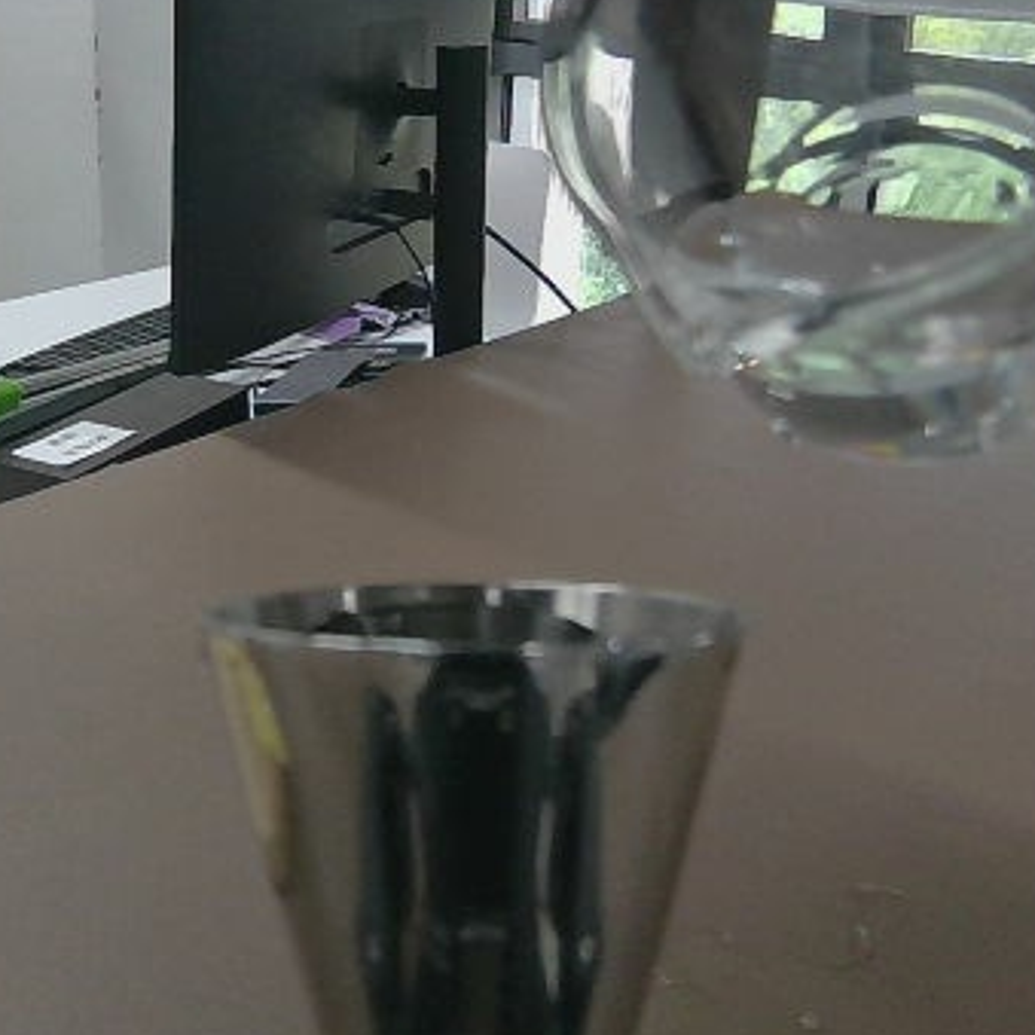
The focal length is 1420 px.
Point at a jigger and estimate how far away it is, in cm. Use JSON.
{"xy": [471, 831], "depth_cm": 13.3}
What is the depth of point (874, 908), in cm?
49.2
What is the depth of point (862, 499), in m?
0.846
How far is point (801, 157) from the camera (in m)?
0.112
